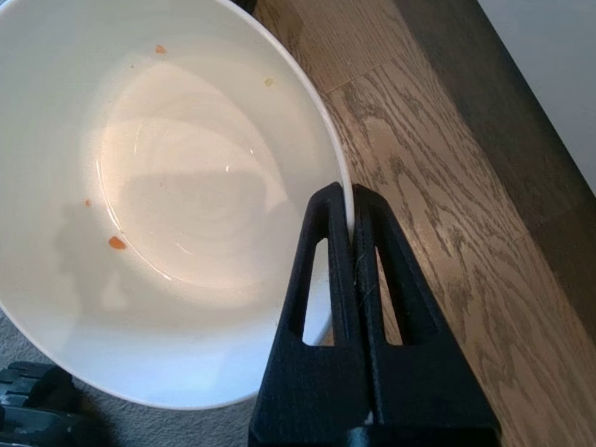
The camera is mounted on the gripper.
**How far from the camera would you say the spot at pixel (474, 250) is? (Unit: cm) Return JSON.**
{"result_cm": 65.2}

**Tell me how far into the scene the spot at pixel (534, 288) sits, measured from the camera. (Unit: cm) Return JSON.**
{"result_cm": 65.0}

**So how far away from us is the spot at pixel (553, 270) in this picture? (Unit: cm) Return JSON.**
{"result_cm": 65.0}

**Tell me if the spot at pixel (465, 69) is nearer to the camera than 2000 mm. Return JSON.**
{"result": true}

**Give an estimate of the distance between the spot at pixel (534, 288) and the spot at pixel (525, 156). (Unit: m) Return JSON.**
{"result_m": 0.185}

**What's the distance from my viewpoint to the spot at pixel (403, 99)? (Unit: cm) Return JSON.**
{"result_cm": 66.4}

